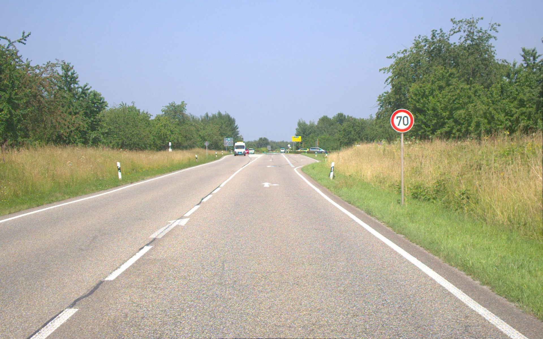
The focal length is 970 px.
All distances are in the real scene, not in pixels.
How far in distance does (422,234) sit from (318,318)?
8084mm

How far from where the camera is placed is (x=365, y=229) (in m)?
19.0

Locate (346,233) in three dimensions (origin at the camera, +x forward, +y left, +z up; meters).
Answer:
(18.05, -1.43, -1.25)

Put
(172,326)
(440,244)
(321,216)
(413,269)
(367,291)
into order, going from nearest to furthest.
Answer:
(172,326), (367,291), (413,269), (440,244), (321,216)

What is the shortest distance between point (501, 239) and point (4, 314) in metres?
9.17

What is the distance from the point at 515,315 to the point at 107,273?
5.36 metres

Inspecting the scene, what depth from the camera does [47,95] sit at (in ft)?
234

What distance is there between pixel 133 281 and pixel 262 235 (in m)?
6.37

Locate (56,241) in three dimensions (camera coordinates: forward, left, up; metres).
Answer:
(16.64, 3.67, -1.29)

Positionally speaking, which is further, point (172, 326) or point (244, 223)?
point (244, 223)

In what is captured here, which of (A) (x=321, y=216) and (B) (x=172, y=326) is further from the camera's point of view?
(A) (x=321, y=216)

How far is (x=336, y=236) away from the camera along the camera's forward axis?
58.1 ft

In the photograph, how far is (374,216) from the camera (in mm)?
22753

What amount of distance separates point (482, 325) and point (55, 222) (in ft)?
46.2

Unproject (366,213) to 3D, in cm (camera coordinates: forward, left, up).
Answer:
(2371, -238, -116)

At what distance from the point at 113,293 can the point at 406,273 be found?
12.4 ft

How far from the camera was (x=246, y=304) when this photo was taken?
981cm

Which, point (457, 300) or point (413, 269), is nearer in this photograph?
point (457, 300)

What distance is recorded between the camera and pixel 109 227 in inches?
765

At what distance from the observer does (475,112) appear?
66735 millimetres

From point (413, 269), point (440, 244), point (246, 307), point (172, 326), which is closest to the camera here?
point (172, 326)

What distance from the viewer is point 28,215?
22.7 m

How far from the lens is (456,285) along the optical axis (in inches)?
437
